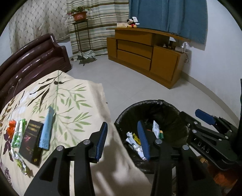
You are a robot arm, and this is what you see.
- Please give distance of the floral tablecloth near column 72, row 96 from point column 122, row 167. [cm] Reply in plain English.
- About 18.2 centimetres apart.
- What's the depth to the Mickey toy near column 132, row 23 (cm)? Reply in plain English.
- Close to 104.6 centimetres.
- Give me the depth of the plant stand near column 82, row 37. [cm] Reply in plain English.
- The plant stand near column 82, row 37 sits about 148.1 centimetres away.
- Could you tell me how far apart the plant stand near column 82, row 37 and the blue packet near column 47, row 131 really are (cm)? Reply in plain English.
- The distance is about 207.2 centimetres.
- What's the z-distance of the wooden cabinet near column 145, row 54 from the camera (cm)? Reply in plain English.
- Estimated at 108.8 centimetres.
- Estimate the distance from the camera to point column 195, row 54. [cm] Reply in plain English.
- Approximately 93.7 centimetres.
